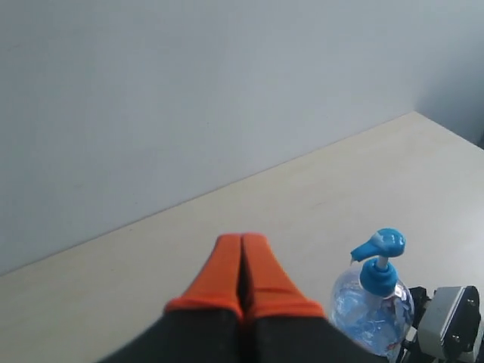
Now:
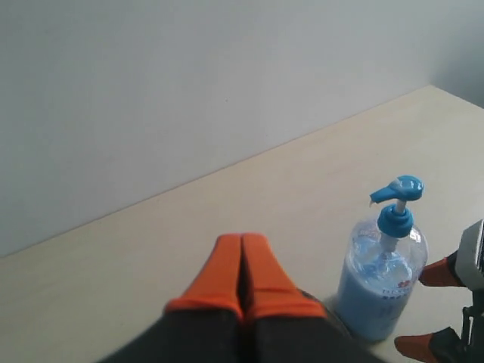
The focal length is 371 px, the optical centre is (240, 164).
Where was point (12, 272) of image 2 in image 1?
out of view
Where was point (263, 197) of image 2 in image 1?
[243, 225]
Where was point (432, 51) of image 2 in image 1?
[419, 78]
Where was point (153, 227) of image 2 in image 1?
[124, 255]
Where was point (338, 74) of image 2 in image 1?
[325, 99]
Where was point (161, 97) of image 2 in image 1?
[139, 119]
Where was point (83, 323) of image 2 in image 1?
out of view
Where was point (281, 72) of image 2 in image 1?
[267, 96]
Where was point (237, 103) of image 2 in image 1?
[220, 127]
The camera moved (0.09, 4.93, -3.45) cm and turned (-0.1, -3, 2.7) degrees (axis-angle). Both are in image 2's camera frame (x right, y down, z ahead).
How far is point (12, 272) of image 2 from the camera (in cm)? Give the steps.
Same point in image 1: out of view, so can't triangulate
Depth ~ 63.4 cm
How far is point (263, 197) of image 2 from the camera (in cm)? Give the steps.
Same point in image 1: (243, 225)
Lens distortion: small
Corrected for the turn = (243, 225) rotated by (0.1, 3, -2.7) degrees = (265, 224)
Shift in y = 224 - 197 = 27 px
Pixels from centre = 224 - 164 = 60 px
Depth = (focal length * move down - pixels from centre * move ahead) / shift = (371 * 4.93 - 60 * (-3.45)) / 27 = (1829.03 - (-207)) / 27 = 2036.03 / 27 = 75.4 cm
